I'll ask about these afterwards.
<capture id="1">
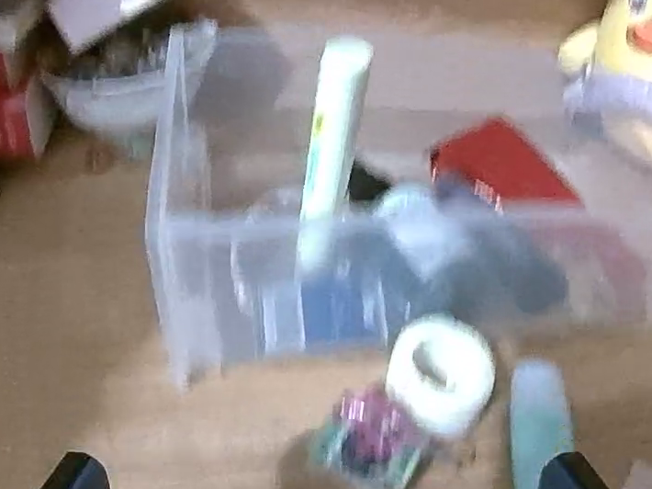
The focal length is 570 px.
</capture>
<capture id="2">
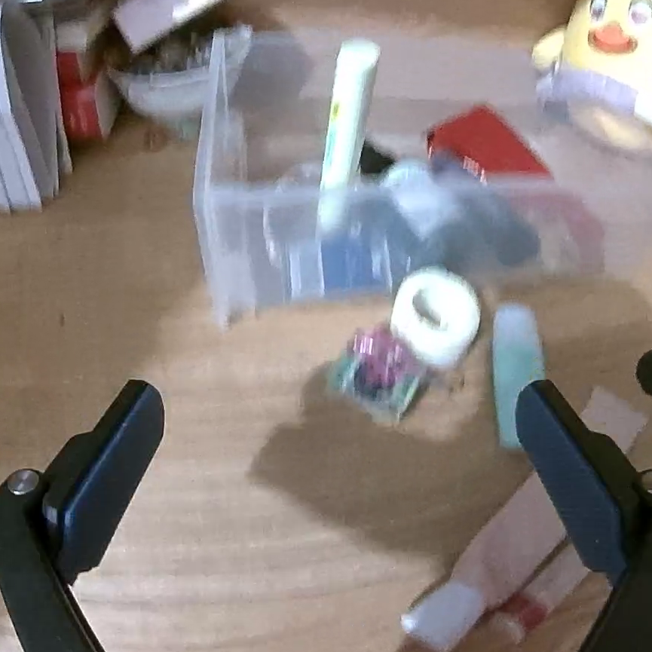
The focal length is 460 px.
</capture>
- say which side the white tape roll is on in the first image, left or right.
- right
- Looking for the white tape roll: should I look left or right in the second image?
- right
